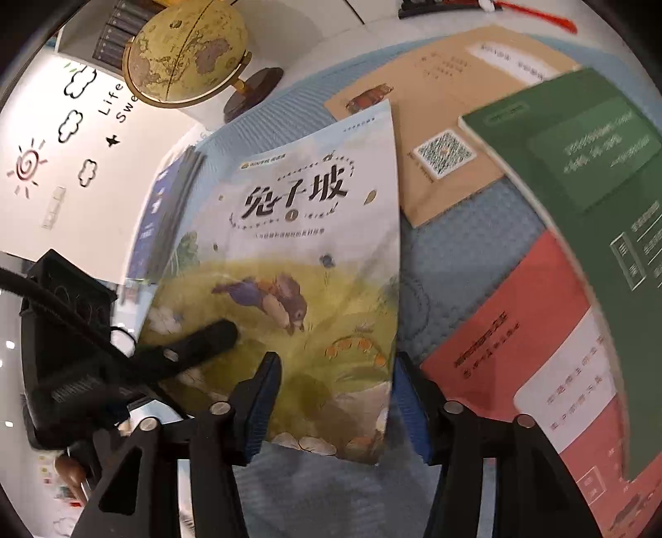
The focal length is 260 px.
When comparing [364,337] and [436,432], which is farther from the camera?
[364,337]

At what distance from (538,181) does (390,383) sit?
0.129 m

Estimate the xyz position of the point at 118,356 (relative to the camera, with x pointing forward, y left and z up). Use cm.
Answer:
(8.1, 9.6, -2.9)

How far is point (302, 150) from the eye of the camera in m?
0.196

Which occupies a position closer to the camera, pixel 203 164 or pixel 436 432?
pixel 436 432

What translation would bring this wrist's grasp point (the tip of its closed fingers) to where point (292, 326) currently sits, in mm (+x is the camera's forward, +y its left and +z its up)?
(16, 25, 17)

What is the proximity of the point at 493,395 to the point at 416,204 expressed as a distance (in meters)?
0.108

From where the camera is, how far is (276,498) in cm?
14.8

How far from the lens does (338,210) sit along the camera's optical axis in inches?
6.14

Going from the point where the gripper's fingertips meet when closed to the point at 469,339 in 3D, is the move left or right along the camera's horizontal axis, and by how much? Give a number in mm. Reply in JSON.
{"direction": "right", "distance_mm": 63}

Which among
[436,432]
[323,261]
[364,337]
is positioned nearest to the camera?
[436,432]

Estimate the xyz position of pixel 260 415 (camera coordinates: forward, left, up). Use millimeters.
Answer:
(80, 26, -44)

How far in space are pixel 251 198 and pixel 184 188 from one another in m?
0.219

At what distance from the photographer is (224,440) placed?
0.201 ft

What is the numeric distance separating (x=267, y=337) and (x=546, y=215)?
0.168 meters

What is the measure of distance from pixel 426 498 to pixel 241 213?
0.797 ft

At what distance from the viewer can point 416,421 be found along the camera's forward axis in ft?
0.252

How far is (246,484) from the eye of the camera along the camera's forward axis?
166 mm

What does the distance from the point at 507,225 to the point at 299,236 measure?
0.126m

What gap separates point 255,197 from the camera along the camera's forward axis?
7.91 inches

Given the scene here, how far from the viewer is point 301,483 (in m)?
0.140

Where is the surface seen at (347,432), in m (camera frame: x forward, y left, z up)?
(0.115, -0.007, -0.071)

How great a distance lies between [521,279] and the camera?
9.7 centimetres

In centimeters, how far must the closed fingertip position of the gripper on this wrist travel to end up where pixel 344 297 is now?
3.5

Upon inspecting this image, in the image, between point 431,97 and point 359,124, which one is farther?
point 359,124

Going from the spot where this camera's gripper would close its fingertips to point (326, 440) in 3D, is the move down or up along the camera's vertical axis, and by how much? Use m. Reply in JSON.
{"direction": "down", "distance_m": 0.042}

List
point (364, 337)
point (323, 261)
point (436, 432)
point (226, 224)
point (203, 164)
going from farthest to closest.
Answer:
1. point (203, 164)
2. point (226, 224)
3. point (323, 261)
4. point (364, 337)
5. point (436, 432)
